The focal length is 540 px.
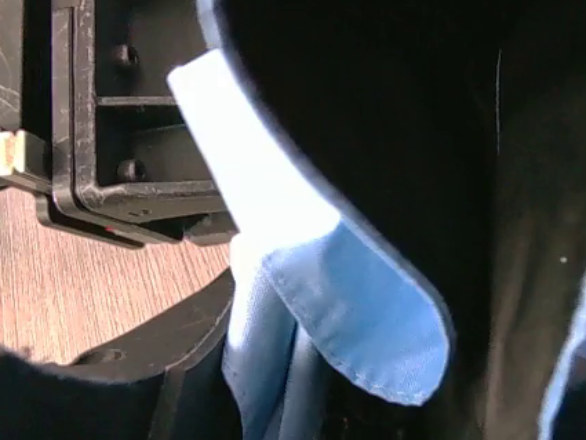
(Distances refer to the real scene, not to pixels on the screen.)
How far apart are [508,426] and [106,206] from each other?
0.357 ft

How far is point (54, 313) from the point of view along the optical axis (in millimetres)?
300

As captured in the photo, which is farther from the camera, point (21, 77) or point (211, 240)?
point (211, 240)

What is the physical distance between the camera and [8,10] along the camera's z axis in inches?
5.13

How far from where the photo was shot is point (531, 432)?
0.03 m

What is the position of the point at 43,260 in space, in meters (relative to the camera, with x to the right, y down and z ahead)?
(-0.142, 0.023, 0.327)

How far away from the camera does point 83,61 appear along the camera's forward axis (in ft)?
0.42

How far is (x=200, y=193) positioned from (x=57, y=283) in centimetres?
21.5

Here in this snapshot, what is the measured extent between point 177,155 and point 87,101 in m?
0.02

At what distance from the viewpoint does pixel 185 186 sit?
0.13m

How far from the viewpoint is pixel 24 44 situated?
0.421ft

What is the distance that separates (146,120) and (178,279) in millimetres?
124

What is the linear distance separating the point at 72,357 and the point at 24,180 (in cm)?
9.7

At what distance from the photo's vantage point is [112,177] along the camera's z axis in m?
0.13

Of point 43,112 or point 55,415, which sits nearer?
point 55,415

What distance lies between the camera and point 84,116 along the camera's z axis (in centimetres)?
12.5

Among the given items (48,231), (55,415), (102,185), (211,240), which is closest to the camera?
(55,415)

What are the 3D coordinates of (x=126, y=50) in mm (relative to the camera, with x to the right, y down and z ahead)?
(-40, -41, 134)

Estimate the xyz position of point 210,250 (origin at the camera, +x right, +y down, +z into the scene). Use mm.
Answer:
(-35, 13, 237)

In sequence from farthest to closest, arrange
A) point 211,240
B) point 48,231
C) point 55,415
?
point 48,231 > point 211,240 > point 55,415

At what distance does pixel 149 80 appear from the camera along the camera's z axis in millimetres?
137

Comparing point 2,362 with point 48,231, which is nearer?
point 2,362

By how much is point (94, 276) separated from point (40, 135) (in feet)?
0.56
